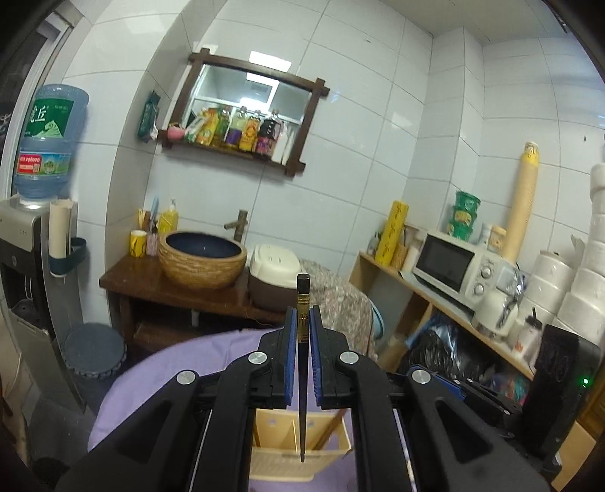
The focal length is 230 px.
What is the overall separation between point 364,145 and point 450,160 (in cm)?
51.9

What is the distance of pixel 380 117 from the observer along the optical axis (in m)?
1.195

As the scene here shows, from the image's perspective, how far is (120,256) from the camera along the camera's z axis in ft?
2.620

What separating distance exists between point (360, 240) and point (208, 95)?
122.6 cm

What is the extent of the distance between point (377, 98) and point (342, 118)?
1.003 ft

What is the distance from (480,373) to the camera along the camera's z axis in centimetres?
59.0

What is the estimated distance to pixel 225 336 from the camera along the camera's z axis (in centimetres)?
58.7

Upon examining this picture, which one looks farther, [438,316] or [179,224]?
[179,224]

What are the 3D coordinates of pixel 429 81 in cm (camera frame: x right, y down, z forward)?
(92.7, -126.3, 115.5)

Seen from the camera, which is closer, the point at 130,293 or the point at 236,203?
the point at 130,293

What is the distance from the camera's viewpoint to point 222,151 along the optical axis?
0.957m

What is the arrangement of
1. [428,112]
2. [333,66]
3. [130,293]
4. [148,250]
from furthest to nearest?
[428,112] > [333,66] > [148,250] > [130,293]

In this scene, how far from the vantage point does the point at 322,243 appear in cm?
135.2

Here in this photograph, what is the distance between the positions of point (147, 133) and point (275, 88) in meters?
0.693

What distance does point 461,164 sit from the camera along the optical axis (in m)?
1.031

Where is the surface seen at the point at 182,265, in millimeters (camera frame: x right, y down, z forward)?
(-424, 40, 739)

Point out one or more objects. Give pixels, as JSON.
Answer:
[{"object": "single dark chopstick", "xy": [303, 363]}]

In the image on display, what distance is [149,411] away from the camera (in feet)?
0.152
